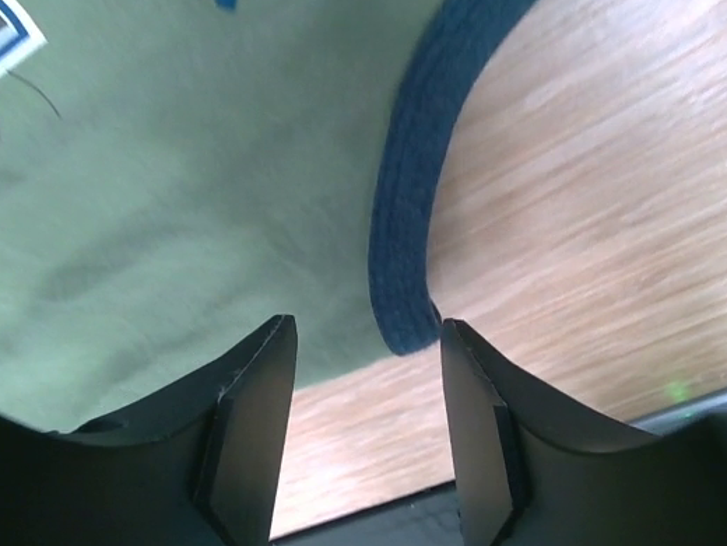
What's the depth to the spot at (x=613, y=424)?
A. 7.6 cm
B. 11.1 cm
A
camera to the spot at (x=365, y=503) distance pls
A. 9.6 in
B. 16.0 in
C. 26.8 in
A
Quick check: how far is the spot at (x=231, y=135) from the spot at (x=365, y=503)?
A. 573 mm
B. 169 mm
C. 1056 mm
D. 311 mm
B
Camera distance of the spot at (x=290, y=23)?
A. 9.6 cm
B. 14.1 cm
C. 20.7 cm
B
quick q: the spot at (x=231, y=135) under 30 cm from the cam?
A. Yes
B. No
A
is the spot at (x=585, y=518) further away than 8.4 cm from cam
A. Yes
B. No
B
